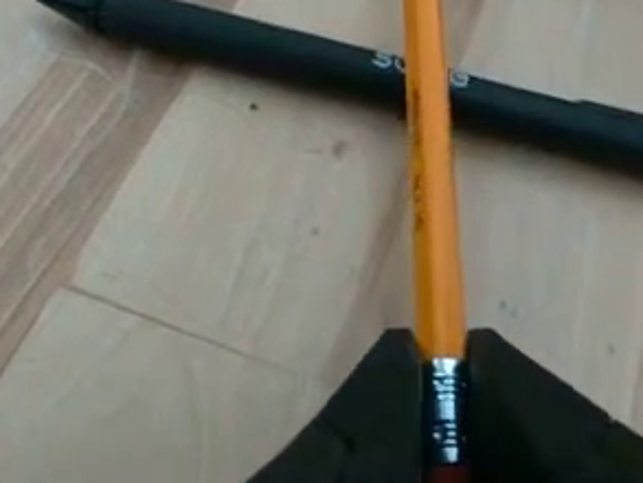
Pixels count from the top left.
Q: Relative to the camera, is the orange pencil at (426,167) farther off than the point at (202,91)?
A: nope
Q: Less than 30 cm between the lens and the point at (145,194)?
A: yep
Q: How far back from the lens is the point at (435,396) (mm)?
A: 96 mm
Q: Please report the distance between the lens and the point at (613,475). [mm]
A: 61 mm
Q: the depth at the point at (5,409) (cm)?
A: 10.5 cm
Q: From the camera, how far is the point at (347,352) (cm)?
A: 11.2 cm
